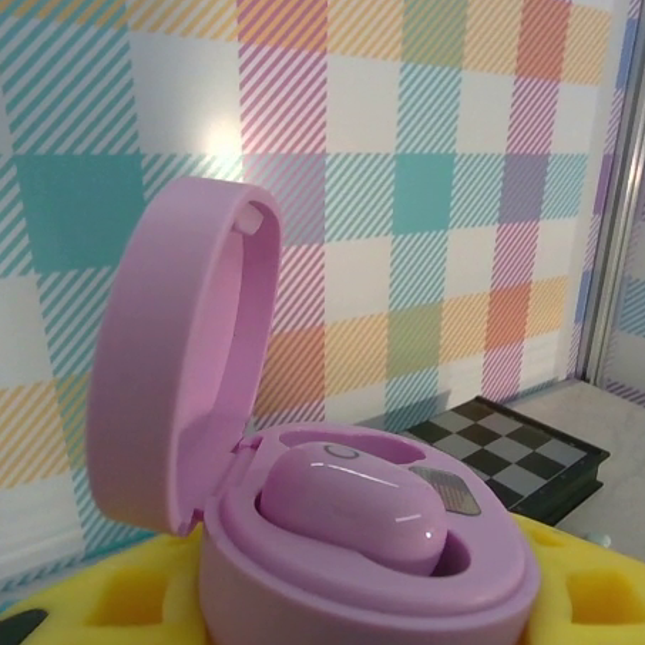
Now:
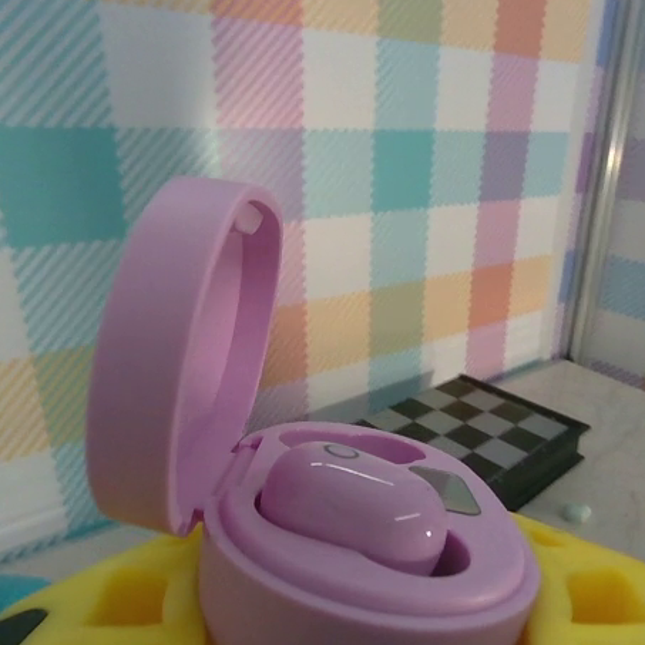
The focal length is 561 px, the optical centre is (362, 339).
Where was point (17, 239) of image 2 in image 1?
[43, 265]
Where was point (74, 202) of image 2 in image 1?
[100, 228]
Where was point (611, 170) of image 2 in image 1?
[630, 191]
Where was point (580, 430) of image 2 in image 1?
[599, 457]
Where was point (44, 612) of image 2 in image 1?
on the gripper
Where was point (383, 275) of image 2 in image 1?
[402, 297]
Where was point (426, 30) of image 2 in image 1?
[448, 55]
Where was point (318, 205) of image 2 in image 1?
[338, 228]
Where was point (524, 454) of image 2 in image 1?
[543, 482]
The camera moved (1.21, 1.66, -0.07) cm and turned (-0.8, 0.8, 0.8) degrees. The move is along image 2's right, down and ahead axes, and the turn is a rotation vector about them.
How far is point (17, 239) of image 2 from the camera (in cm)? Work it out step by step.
Match in image 1: (43, 265)
Lens distortion: small
Corrected for the turn = (43, 265) rotated by (0.8, -0.8, -0.8) degrees = (31, 261)
Parallax in y = 261 − 239 = 22 px
Pixels from centre = 261 − 339 = -78 px
Depth = (focal length × move down − pixels from centre × move ahead) ÷ parallax = (561 × 1.66 − (-78) × (-0.07)) ÷ 22 = (931.26 − 5.46) ÷ 22 = 925.8 ÷ 22 = 42.1 cm
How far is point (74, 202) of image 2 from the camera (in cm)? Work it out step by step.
Match in image 1: (100, 228)
Lens distortion: small
Corrected for the turn = (100, 228) rotated by (0.8, -0.8, -0.8) degrees = (88, 223)
Parallax in y = 223 − 202 = 21 px
Pixels from centre = 223 − 339 = -116 px
Depth = (focal length × move down − pixels from centre × move ahead) ÷ parallax = (561 × 1.66 − (-116) × (-0.07)) ÷ 21 = (931.26 − 8.12) ÷ 21 = 923.14 ÷ 21 = 44.0 cm
